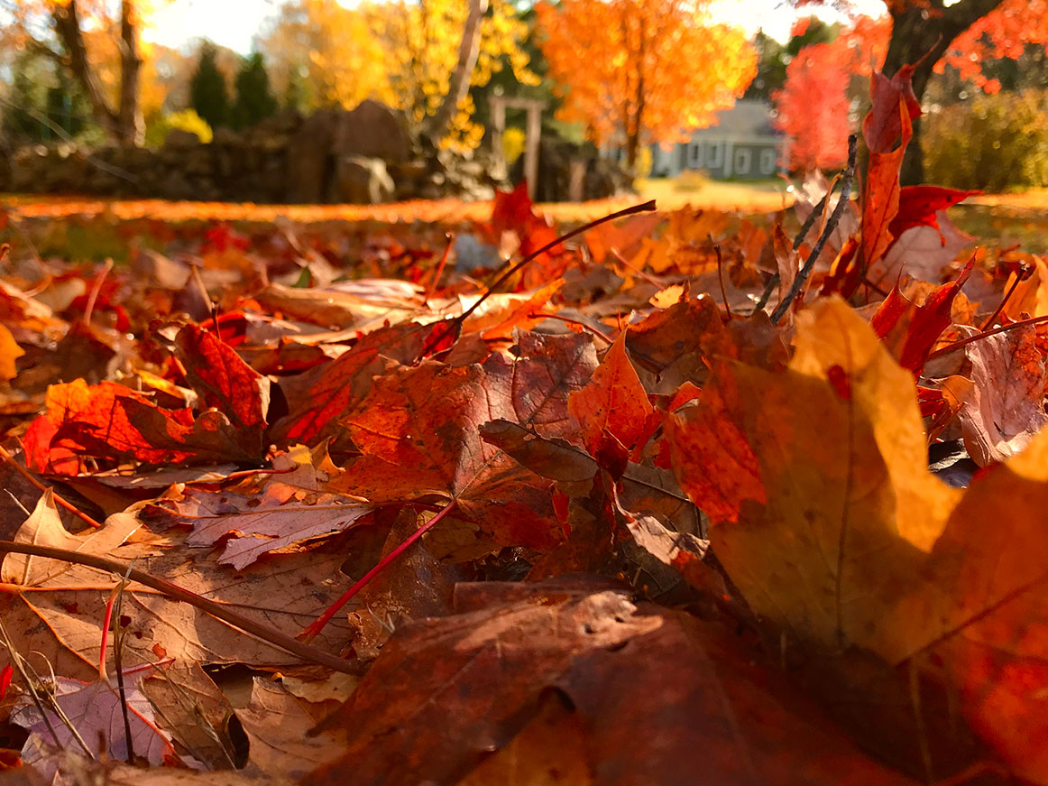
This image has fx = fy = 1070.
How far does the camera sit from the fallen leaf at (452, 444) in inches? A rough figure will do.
12 inches
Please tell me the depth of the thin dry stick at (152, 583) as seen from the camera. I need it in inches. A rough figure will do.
11 inches
